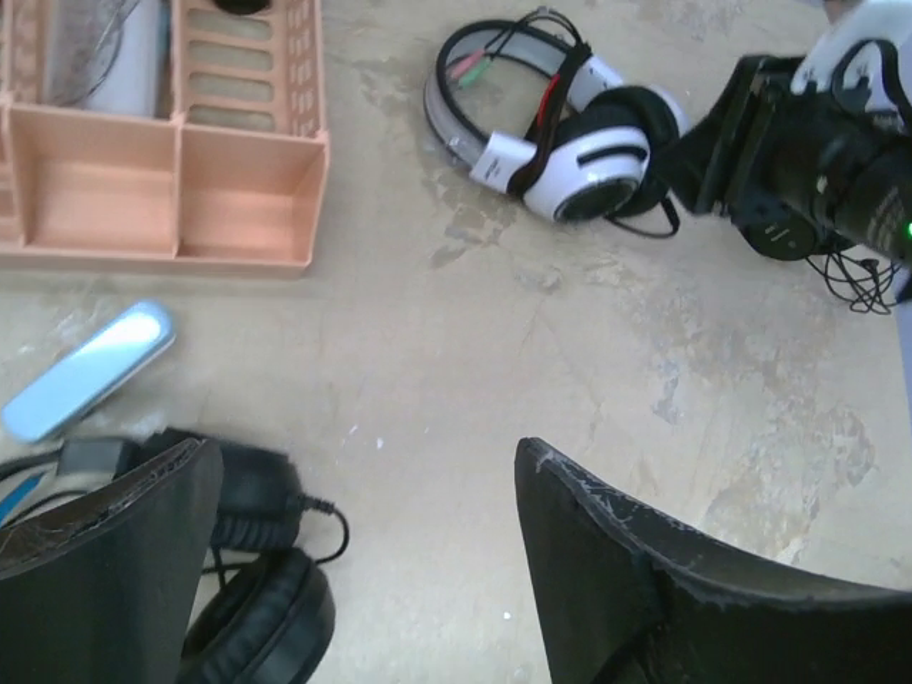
Someone directly in front of the camera, looking back at it, wants to face the slim all-black headphones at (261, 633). Should they turn left or right?
[A] left
[B] right
B

Interpolating halfway from the slim all-black headphones toward the white-and-black headset, is the new point to the right or left of where you started?
[A] right
[B] left
A

